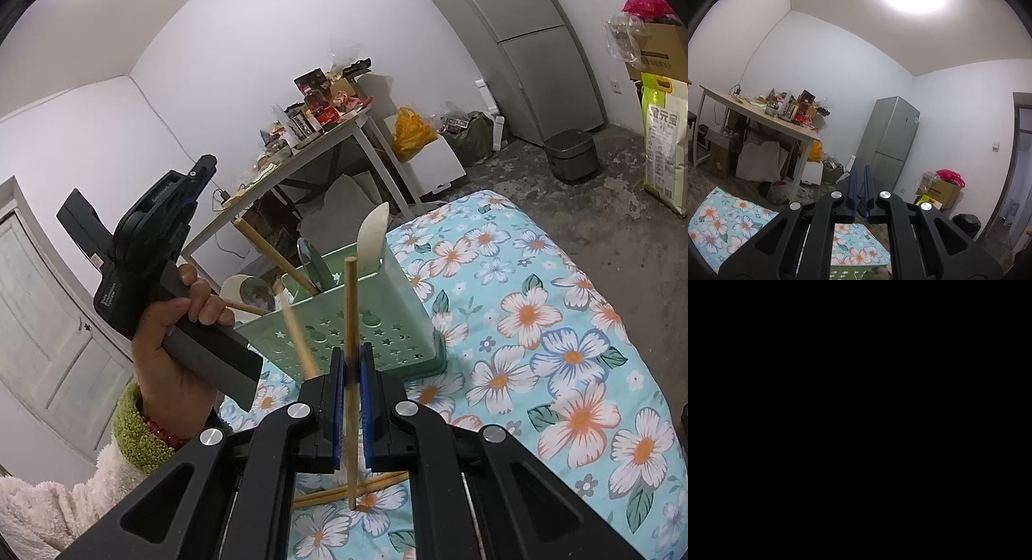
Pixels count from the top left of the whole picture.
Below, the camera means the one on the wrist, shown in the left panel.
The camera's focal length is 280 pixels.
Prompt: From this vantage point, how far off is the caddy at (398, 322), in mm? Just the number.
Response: 240

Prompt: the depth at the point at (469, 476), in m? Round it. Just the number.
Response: 0.06

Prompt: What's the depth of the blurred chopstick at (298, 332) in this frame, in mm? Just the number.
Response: 263

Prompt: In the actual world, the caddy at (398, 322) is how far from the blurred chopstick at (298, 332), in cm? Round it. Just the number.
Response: 9

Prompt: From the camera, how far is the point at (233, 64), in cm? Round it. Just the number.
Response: 176

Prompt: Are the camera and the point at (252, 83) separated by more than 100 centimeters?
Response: Yes

